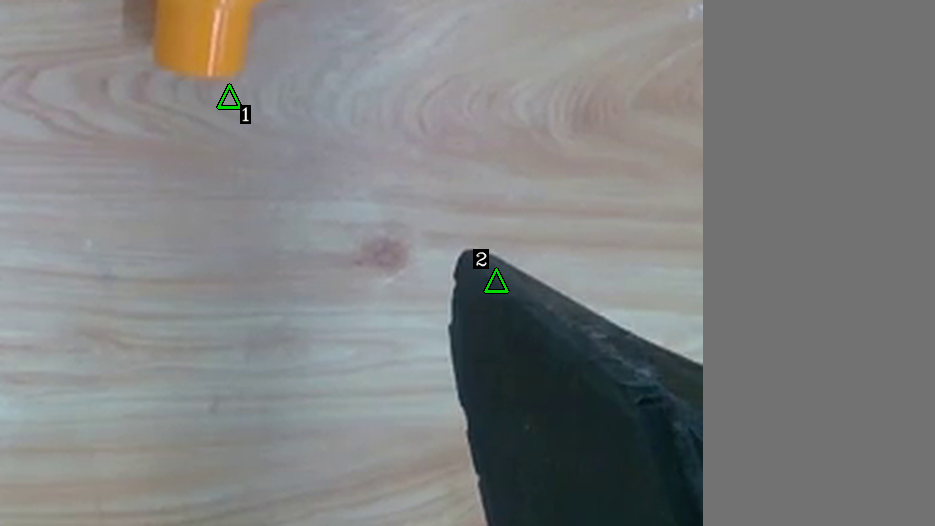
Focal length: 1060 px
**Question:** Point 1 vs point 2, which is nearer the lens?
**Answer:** point 2

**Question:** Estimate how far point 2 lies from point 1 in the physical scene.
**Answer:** 7.3 inches

